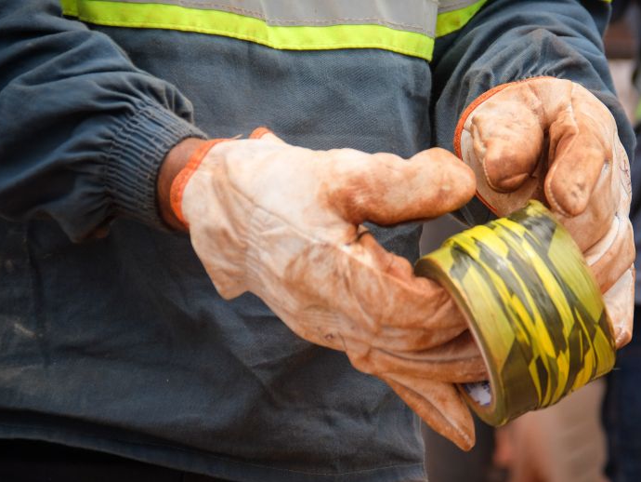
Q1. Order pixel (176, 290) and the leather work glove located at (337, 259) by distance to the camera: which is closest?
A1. Pretty sure it's the leather work glove located at (337, 259).

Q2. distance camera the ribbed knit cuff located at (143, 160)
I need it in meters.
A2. Looks like 0.816 m.

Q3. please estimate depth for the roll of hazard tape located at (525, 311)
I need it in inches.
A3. Depth: 31.3 in.

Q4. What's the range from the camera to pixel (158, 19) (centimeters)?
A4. Maybe 88.5 cm.

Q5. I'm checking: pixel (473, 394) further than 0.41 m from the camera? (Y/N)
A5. Y

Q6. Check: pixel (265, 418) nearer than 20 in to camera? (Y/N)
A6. N

